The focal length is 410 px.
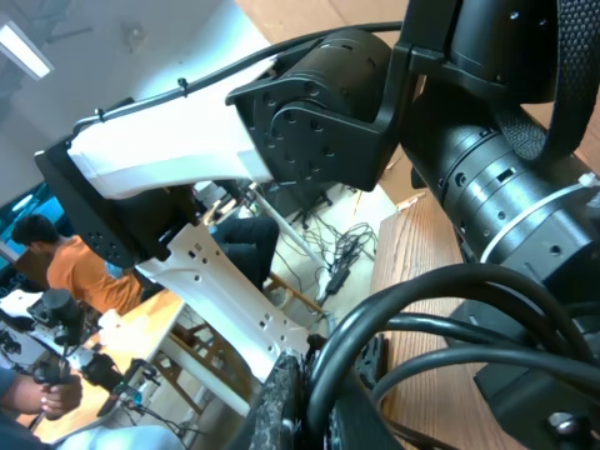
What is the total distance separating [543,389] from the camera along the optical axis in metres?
0.111

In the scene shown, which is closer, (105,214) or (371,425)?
(371,425)

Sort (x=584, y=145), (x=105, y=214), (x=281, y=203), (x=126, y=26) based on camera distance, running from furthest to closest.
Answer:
(x=126, y=26)
(x=281, y=203)
(x=584, y=145)
(x=105, y=214)

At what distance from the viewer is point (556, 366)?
0.275 feet

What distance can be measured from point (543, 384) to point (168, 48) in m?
4.056

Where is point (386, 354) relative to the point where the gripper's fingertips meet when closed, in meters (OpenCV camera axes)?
(0.125, 0.159, 0.504)

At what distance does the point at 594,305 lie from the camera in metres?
0.112

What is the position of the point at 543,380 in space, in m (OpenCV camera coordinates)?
(0.069, 0.044, 0.111)

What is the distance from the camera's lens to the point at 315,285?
2.360 meters

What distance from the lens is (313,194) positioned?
130.34 inches

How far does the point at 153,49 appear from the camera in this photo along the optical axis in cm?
363.5

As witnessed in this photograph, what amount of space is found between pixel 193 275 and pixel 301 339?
5.60 inches

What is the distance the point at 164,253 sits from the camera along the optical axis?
37.9cm

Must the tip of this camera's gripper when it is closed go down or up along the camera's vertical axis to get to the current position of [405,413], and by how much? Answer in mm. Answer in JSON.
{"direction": "down", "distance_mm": 202}

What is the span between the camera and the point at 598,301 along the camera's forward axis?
11.2 centimetres

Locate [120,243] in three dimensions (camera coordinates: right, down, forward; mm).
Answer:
(-153, 15, 356)

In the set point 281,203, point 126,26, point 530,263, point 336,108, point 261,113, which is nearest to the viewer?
point 530,263

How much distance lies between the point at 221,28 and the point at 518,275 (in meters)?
3.943

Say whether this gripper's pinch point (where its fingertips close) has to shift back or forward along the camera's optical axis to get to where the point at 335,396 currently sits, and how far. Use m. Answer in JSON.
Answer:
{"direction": "back", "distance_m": 0.025}

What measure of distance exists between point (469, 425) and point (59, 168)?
0.465 meters

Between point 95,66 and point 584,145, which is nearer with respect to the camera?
point 584,145

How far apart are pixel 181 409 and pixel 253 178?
239.6cm

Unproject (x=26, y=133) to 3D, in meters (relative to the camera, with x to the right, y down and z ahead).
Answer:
(-2.486, -0.840, 3.831)

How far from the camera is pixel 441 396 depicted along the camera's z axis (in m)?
0.481

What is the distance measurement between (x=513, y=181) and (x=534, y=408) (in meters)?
0.076

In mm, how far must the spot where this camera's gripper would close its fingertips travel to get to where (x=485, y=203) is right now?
95
